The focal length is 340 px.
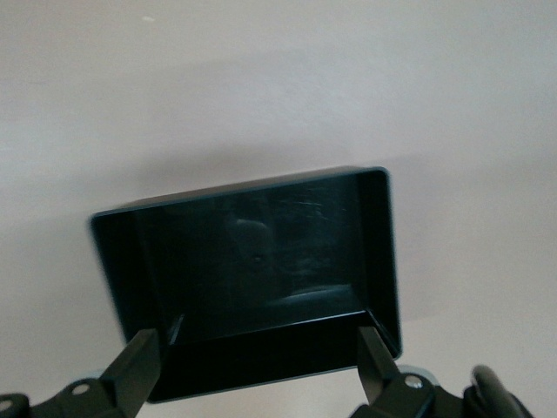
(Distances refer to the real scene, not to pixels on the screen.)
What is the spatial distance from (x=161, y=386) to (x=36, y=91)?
384 mm

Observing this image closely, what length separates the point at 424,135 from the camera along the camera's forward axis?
1.468 ft

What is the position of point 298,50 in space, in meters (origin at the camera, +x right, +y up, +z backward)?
(0.022, 0.197, -0.414)

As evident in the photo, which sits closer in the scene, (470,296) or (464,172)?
(464,172)

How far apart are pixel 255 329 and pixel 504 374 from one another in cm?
42.5

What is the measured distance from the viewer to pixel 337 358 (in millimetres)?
401

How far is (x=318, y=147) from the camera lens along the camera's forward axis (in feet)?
1.45

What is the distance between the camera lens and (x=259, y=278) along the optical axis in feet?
1.51

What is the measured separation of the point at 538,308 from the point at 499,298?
0.07 metres

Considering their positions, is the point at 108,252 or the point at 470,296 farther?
the point at 470,296

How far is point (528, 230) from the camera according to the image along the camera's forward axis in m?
0.49

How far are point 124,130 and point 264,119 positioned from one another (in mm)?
178

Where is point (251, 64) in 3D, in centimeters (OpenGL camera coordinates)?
(-3.5, 18.0, -41.4)

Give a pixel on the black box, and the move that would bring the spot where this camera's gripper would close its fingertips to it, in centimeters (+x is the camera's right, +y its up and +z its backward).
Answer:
(382, 252), offset (13.6, 0.7, -25.1)

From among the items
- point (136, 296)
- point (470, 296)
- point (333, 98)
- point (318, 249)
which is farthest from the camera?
point (470, 296)

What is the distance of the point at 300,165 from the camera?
44.8cm

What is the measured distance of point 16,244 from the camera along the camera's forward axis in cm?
45.0

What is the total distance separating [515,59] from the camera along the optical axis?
16.96 inches
